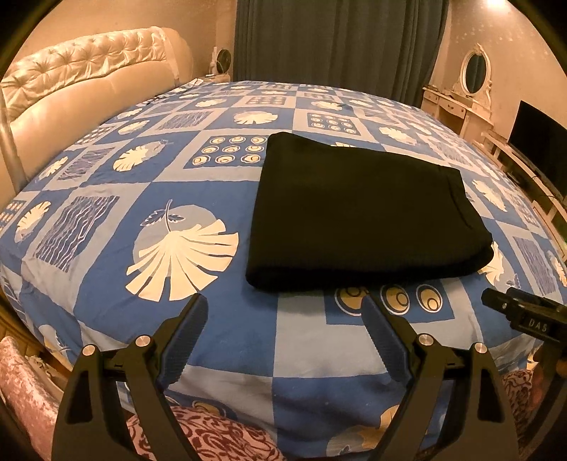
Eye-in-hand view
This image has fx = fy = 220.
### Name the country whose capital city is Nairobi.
Kenya

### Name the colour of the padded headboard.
The padded headboard is cream.

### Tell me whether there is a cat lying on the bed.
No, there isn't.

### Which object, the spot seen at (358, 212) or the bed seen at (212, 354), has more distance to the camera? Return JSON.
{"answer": "spot seen at (358, 212)"}

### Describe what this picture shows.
A folded black piece of fabric lies on a bed with a blue and white patterned cover, with black gripper fingers in the foreground and curtains, a mirror and a TV in the background.

